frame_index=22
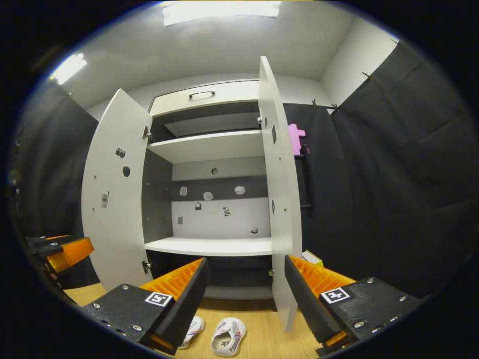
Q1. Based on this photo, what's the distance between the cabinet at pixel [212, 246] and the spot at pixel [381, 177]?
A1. ~909 millimetres

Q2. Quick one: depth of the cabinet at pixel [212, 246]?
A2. 524 millimetres, roughly.

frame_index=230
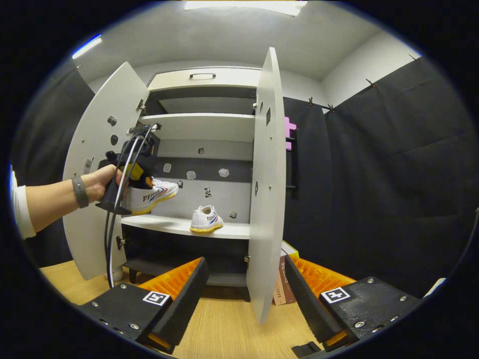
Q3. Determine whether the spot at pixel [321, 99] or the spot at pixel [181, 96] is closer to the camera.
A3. The spot at pixel [181, 96] is the nearer one.

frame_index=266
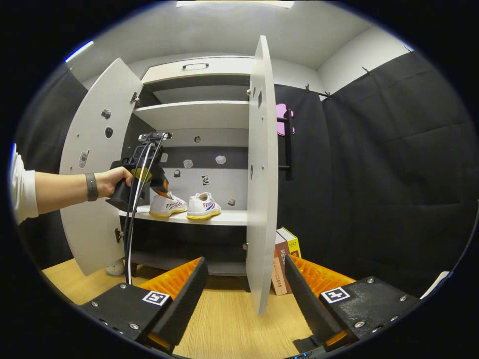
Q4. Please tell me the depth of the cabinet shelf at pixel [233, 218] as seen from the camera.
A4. Looks like 514 millimetres.

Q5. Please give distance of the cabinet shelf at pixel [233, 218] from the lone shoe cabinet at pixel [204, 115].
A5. I'd say 483 millimetres.

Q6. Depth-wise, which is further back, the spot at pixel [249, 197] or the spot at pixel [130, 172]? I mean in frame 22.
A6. the spot at pixel [249, 197]

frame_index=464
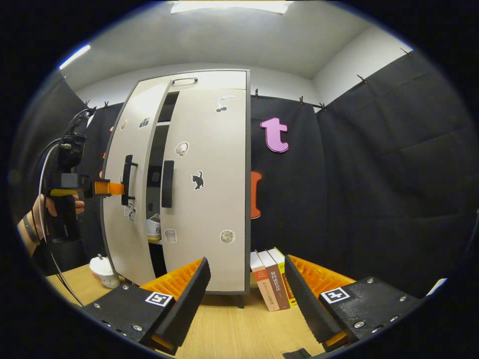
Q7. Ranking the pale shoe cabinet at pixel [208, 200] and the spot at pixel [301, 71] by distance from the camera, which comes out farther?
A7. The farther one is the spot at pixel [301, 71].

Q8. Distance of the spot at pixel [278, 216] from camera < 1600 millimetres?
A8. Yes.

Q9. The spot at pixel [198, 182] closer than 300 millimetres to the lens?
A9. No.

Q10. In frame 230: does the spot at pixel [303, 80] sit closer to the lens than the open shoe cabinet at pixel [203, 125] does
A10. No.

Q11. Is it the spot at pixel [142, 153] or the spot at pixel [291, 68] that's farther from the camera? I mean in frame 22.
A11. The spot at pixel [291, 68] is farther.

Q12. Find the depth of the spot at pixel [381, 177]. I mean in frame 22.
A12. It's 608 millimetres away.

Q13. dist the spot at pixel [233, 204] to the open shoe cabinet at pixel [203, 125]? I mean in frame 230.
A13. Approximately 442 millimetres.

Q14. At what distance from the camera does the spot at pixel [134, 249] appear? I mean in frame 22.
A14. Estimated at 413 millimetres.

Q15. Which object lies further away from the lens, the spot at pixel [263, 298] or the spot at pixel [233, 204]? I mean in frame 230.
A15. The spot at pixel [233, 204] is further away.

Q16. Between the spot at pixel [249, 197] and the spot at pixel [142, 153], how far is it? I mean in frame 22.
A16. Somewhere around 546 millimetres.

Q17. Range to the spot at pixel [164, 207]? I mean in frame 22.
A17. That's 713 millimetres.

